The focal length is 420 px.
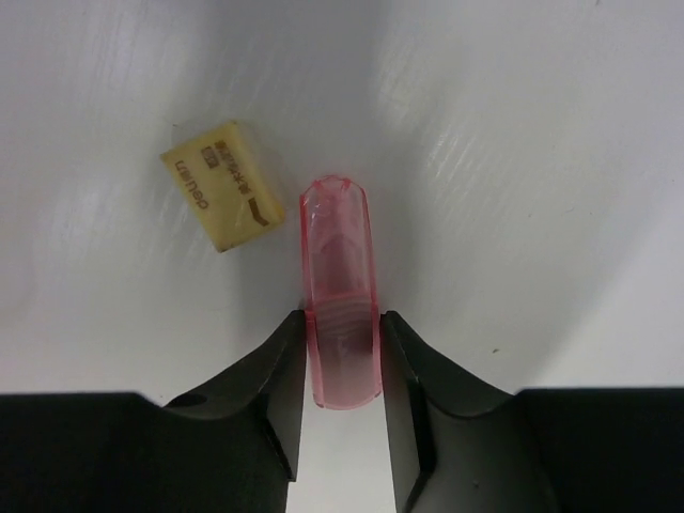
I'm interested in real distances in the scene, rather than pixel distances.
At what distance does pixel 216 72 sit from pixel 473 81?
2.84 inches

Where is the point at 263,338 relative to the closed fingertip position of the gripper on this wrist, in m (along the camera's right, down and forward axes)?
(-0.028, 0.006, 0.001)

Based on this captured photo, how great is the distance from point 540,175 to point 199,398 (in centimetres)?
11.6

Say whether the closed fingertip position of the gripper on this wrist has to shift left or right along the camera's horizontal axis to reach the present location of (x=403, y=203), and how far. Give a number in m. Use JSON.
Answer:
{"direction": "right", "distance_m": 0.020}

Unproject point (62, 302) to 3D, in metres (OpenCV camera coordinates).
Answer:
(-0.096, 0.014, 0.140)

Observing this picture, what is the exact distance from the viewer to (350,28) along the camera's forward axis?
112 millimetres

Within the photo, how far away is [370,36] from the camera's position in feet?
0.37

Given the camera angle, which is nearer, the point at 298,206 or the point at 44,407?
the point at 44,407

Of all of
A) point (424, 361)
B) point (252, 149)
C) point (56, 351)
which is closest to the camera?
point (424, 361)

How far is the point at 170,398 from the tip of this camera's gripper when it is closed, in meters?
0.07

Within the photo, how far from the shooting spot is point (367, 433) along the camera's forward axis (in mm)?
173

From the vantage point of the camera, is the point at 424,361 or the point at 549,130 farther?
the point at 549,130

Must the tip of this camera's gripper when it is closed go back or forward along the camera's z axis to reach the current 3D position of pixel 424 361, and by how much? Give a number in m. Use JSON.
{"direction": "back", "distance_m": 0.052}

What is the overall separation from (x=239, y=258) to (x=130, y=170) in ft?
0.14

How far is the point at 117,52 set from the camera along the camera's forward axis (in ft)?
0.36

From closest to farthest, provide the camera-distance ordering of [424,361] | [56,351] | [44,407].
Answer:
[44,407] → [424,361] → [56,351]

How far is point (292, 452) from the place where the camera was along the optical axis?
10.3cm

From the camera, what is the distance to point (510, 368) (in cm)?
16.4

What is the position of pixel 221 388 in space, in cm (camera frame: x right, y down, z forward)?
(-2.5, 2.5, 8.2)

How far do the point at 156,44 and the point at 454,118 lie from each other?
85mm

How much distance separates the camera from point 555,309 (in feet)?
0.51

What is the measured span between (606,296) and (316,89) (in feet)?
0.41

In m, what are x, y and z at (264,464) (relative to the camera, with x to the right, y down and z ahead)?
(-0.014, 0.034, 0.070)

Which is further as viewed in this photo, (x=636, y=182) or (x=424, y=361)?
(x=636, y=182)

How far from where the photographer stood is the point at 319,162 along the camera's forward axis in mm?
126

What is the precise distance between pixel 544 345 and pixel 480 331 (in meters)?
0.03

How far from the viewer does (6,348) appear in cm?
14.5
